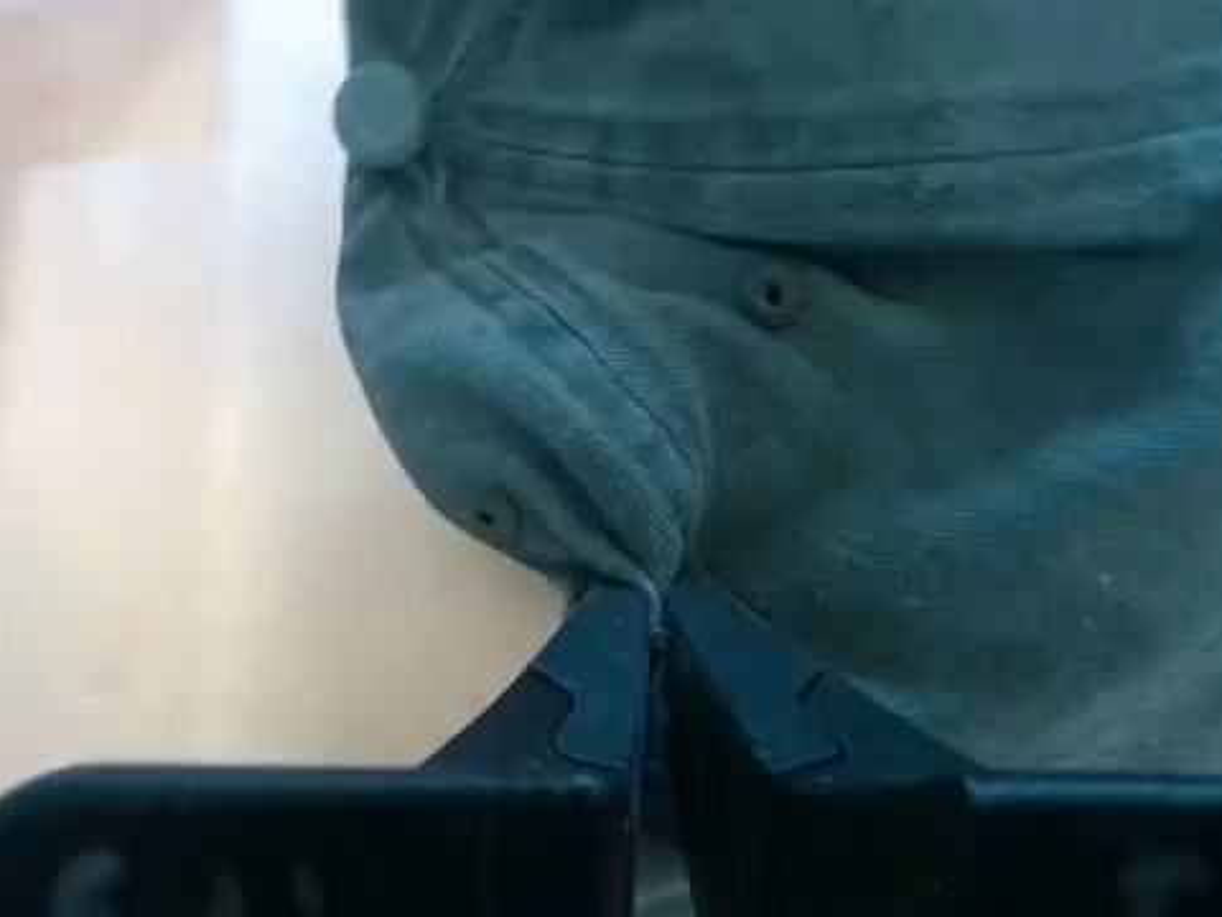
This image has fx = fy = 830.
the top button at pixel (383, 115) grip opening	14 mm
distance camera to the top button at pixel (383, 115)	126 mm
